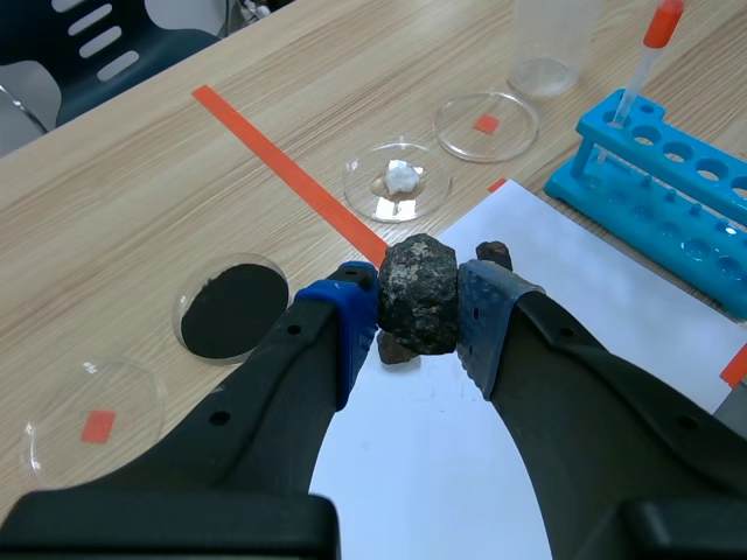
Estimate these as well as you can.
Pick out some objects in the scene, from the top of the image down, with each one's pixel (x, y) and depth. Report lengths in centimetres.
- plastic pipette: [671, 19]; 23.2 cm
- dark blue chair: [29, 29]; 87.6 cm
- clear plastic cup: [552, 37]; 38.4 cm
- clear petri dish: [488, 126]; 41.9 cm
- white rock: [399, 177]; 37.8 cm
- clear petri dish: [402, 180]; 37.8 cm
- blue test tube rack: [671, 195]; 33.5 cm
- red tape strip: [365, 240]; 36.4 cm
- clear petri dish: [225, 308]; 34.2 cm
- clear petri dish: [99, 417]; 30.9 cm
- red tape strip: [98, 425]; 30.6 cm
- white paper sheet: [416, 466]; 27.3 cm

